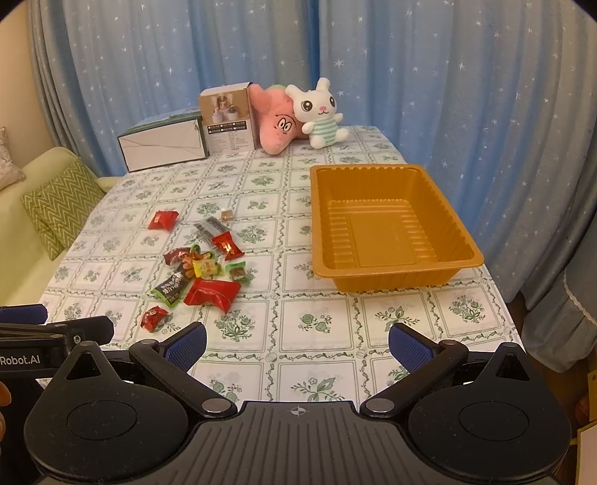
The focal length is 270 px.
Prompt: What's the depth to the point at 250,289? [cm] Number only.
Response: 37.4

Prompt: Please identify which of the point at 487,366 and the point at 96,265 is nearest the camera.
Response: point at 487,366

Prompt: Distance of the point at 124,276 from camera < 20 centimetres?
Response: No.

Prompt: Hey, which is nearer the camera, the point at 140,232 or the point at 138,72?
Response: point at 140,232

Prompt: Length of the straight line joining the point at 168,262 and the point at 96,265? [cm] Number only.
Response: 18.2

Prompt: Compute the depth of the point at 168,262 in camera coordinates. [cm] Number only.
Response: 40.9

